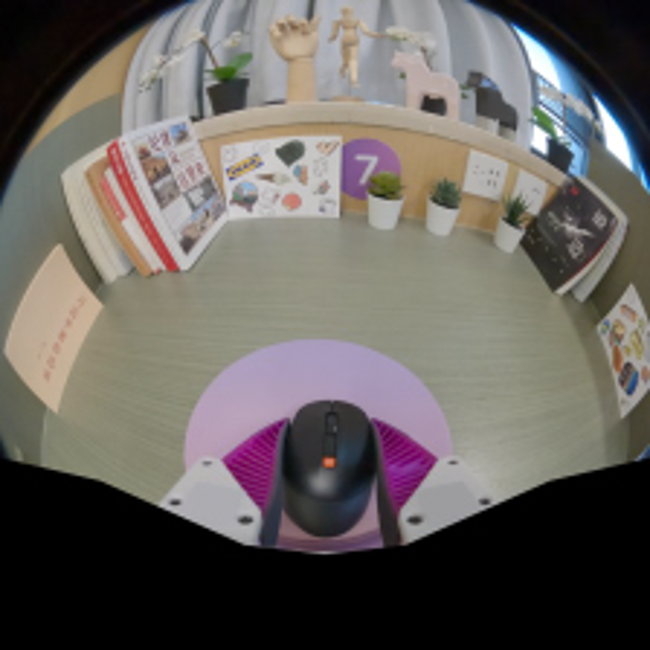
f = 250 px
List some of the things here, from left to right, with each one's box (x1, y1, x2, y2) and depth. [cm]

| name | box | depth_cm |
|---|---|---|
| book | [110, 116, 226, 270] | 25.9 |
| round purple mouse pad | [186, 340, 453, 551] | 22.5 |
| round purple mouse pad | [342, 139, 400, 200] | 35.5 |
| small potted succulent | [369, 171, 403, 229] | 35.7 |
| small potted succulent | [427, 177, 461, 235] | 35.2 |
| white wall socket | [464, 151, 508, 200] | 33.0 |
| small potted succulent | [493, 194, 528, 252] | 34.7 |

